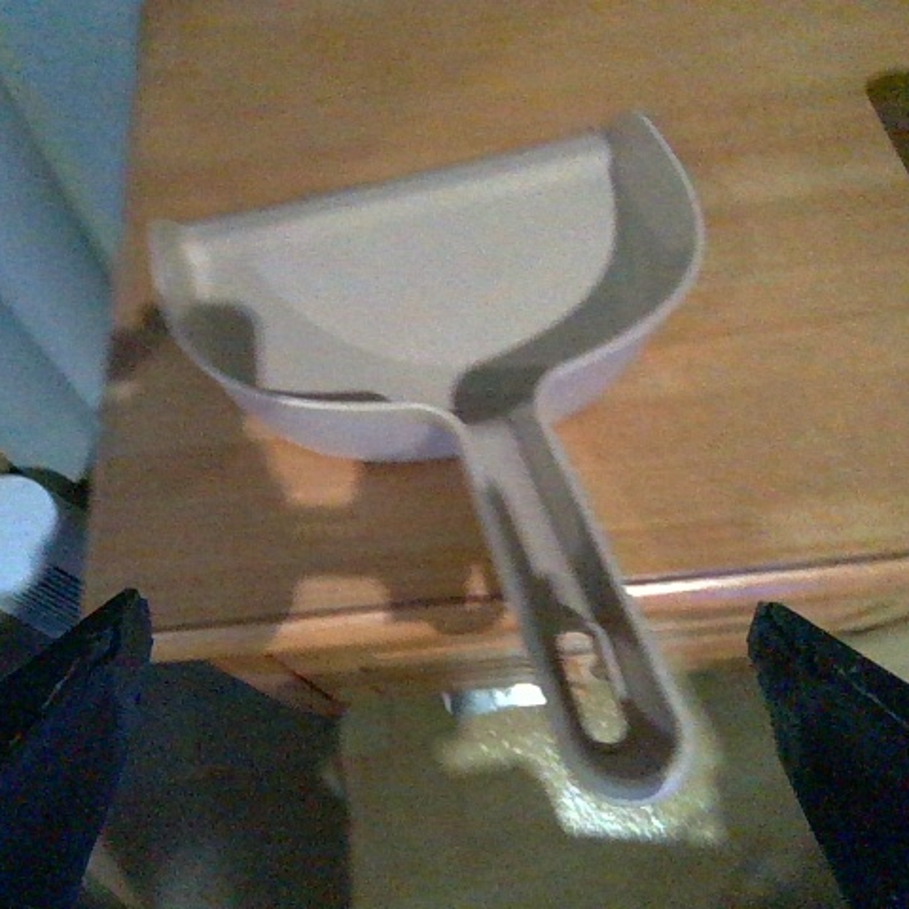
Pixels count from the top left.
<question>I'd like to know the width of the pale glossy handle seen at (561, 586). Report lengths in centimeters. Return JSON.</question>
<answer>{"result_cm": 3.1}</answer>
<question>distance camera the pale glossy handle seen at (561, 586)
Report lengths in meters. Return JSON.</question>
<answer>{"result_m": 0.247}</answer>
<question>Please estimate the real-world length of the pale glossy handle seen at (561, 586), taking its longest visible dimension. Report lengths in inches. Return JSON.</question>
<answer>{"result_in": 5.4}</answer>
